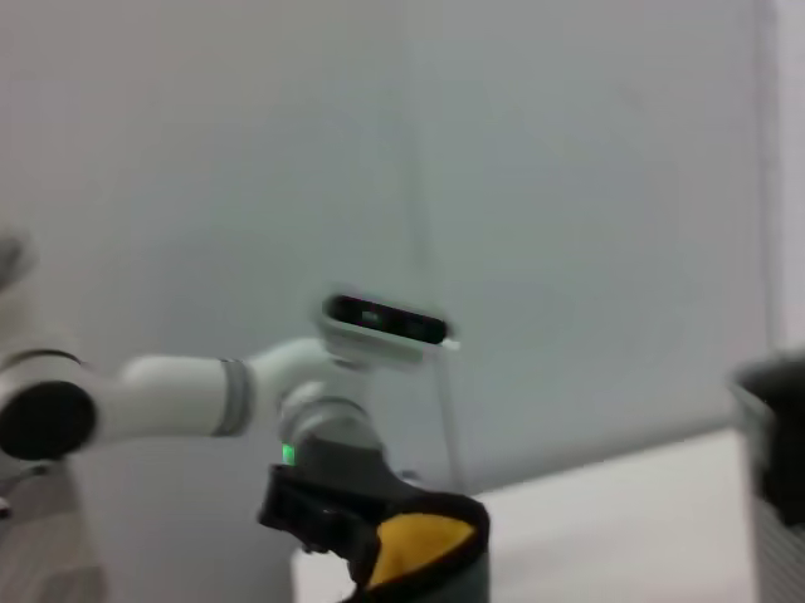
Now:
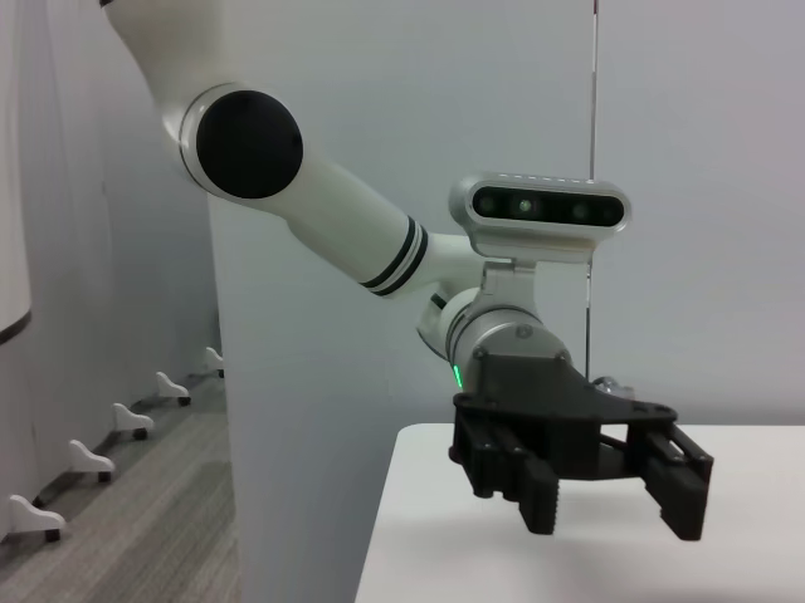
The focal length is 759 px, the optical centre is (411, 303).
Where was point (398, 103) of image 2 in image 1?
[249, 247]
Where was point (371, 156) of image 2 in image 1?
[232, 301]
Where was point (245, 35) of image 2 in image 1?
[77, 207]
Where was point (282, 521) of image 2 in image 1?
out of view
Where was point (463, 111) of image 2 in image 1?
[315, 244]
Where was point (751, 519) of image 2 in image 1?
[647, 575]
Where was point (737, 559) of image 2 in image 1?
out of view
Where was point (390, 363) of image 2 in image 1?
hidden
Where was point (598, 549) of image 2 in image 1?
out of view
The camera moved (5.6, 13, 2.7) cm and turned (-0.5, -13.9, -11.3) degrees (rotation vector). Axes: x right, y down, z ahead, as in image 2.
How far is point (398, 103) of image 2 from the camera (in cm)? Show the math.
Match in image 1: (249, 247)
Lens distortion: small
With the camera's turn undone = (249, 247) rotated by (0.5, 13.9, 11.3) degrees = (449, 229)
Shift in y = 229 − 103 = 126 px
Pixels from centre = 229 − 303 = -74 px
Depth = (focal length × move down − pixels from centre × move ahead) ÷ shift = (759 × 13 − (-74) × 2.7) ÷ 126 = (9867 − (-199.8)) ÷ 126 = 10066.8 ÷ 126 = 79.9 cm
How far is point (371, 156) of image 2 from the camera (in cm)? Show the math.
Match in image 1: (232, 301)
Lens distortion: small
With the camera's turn undone = (232, 301) rotated by (0.5, 13.9, 11.3) degrees = (423, 278)
Shift in y = 278 − 156 = 122 px
Pixels from centre = 278 − 303 = -25 px
Depth = (focal length × move down − pixels from centre × move ahead) ÷ shift = (759 × 13 − (-25) × 2.7) ÷ 122 = (9867 − (-67.5)) ÷ 122 = 9934.5 ÷ 122 = 81.4 cm
